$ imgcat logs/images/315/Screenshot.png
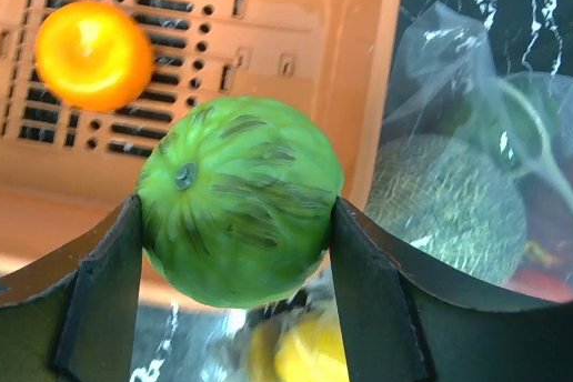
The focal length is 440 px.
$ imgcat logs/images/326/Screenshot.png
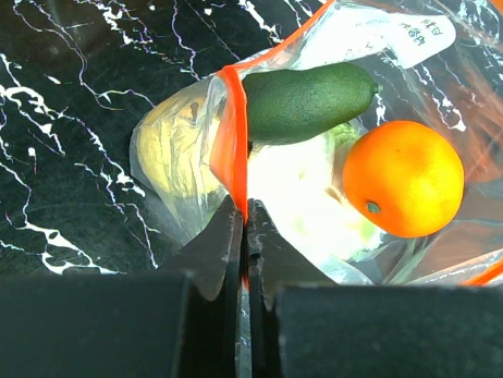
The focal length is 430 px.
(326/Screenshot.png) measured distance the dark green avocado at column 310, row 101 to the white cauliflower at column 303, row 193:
7.1 centimetres.
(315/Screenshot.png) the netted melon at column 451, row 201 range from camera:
25.2 centimetres.
